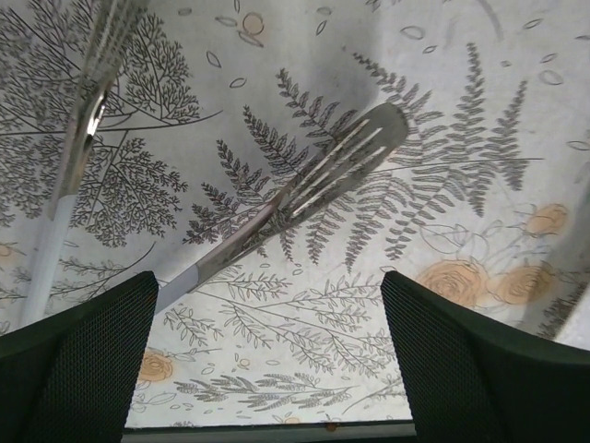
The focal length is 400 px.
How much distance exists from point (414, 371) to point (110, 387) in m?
0.087

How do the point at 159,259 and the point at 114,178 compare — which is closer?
the point at 114,178

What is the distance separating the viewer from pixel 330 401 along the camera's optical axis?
255 millimetres

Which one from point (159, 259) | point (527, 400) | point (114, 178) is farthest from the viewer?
point (159, 259)

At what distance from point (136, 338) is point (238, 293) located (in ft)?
0.279

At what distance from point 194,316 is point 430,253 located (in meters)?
0.127

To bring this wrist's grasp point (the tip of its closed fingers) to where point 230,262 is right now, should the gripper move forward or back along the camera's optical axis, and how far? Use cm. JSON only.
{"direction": "forward", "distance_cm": 4.6}

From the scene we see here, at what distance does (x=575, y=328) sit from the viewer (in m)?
0.224

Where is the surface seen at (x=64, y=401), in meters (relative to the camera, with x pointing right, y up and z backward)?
(-0.049, -0.038, -0.080)

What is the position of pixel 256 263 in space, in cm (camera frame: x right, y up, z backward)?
(-1.9, -2.1, -19.6)

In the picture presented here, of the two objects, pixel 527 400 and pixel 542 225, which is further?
pixel 542 225

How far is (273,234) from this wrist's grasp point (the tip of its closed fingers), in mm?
42

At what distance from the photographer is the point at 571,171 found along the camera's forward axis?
181 millimetres

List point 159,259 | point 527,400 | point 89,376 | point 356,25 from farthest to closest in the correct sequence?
point 159,259 → point 356,25 → point 89,376 → point 527,400

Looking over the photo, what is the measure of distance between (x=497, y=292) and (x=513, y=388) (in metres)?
0.161

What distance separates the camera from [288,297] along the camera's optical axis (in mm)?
209

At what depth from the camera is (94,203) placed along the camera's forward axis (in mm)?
175

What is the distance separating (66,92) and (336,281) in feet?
0.484

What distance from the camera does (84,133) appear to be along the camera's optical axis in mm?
158

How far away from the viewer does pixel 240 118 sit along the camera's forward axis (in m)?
0.160

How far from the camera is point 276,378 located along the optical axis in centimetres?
24.1

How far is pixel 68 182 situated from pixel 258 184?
0.274ft

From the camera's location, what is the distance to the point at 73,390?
8.4 centimetres

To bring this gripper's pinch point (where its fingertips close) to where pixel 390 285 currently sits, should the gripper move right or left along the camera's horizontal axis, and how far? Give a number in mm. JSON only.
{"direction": "right", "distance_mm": 43}

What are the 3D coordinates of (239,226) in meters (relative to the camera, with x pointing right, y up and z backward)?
(-0.026, -0.002, -0.185)

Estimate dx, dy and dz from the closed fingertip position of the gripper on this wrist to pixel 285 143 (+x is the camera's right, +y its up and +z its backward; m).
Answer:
(0.005, 0.053, -0.018)

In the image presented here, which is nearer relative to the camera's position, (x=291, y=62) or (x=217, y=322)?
(x=291, y=62)
